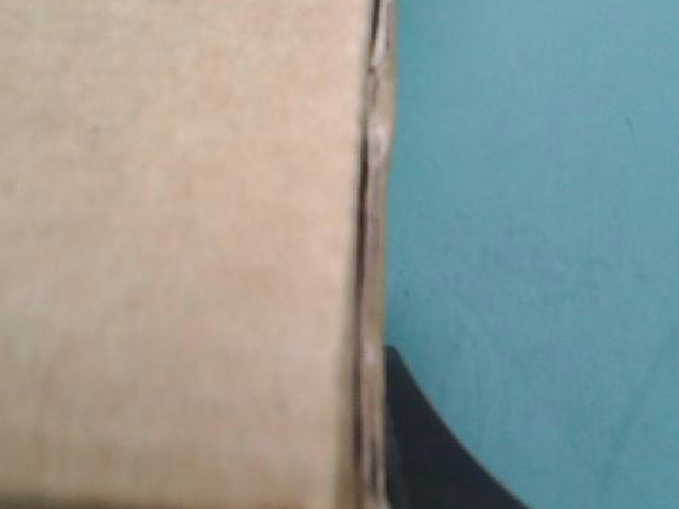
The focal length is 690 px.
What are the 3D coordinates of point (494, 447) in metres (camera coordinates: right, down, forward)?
(0.052, 0.064, 0.234)

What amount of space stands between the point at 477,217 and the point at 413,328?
0.051m

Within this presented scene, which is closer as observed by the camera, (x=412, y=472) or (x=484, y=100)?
(x=412, y=472)

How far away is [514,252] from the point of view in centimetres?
25.8

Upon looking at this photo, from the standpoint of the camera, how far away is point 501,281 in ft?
0.834

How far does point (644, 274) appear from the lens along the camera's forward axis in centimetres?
25.0

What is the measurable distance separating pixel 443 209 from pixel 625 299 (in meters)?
0.072

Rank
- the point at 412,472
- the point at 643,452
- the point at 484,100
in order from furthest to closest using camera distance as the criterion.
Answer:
the point at 484,100 > the point at 643,452 > the point at 412,472

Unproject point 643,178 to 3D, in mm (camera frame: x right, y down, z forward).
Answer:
(116, -29, 263)

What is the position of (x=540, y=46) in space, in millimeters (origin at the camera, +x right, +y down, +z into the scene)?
(86, -89, 291)

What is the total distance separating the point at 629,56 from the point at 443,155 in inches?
3.53

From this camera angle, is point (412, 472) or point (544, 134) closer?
point (412, 472)

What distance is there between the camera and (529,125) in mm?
277

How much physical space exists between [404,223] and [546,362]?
7.2 cm

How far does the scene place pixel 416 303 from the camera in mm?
254

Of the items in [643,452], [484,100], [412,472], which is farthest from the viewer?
[484,100]

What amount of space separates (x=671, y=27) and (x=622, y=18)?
0.065 ft

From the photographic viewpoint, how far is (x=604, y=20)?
0.292 m

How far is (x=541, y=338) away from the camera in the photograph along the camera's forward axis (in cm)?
24.5

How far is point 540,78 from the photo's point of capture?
285mm

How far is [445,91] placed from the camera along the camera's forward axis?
0.941ft

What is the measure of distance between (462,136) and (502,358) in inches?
3.58

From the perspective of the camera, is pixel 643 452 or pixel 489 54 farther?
pixel 489 54
